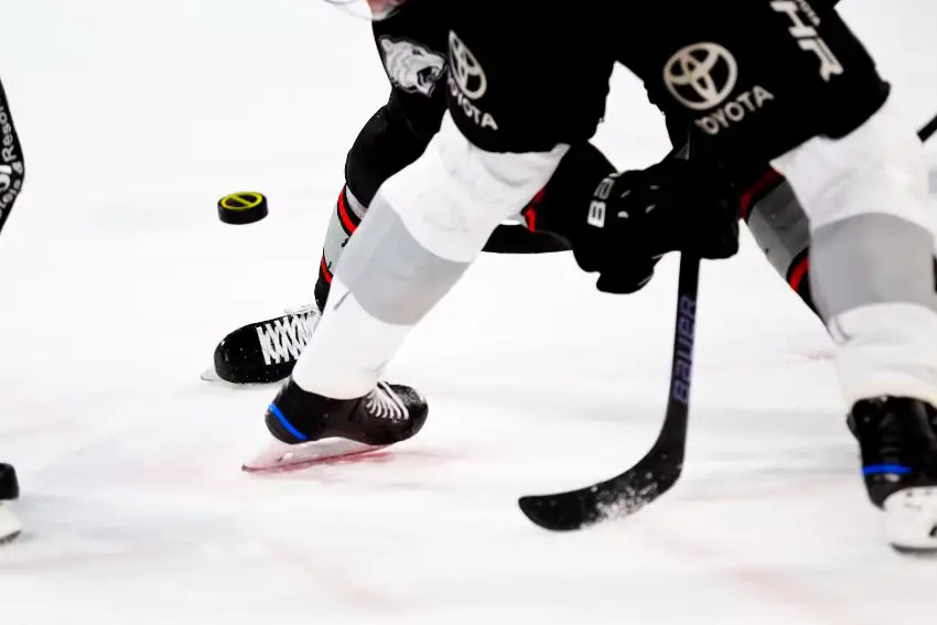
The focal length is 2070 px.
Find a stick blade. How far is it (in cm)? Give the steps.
Location: (604, 496)
Endpoints: (531, 520), (681, 471)
Apparent size = √((681 - 531)² + (520 - 471)²) = 158 px
Real size ≈ 22.4 cm
Depth = focal length × real size / apparent size = 2070 × 22.4 / 158 = 293.5 cm
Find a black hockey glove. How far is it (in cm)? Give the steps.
Location: (650, 221)
Endpoints: (573, 247), (739, 196)
Apparent size = √((739 - 573)² + (247 - 196)²) = 174 px
Real size ≈ 24.1 cm
Depth = focal length × real size / apparent size = 2070 × 24.1 / 174 = 286.7 cm
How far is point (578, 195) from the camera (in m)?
3.04
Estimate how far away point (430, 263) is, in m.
3.11
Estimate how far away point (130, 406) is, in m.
3.81
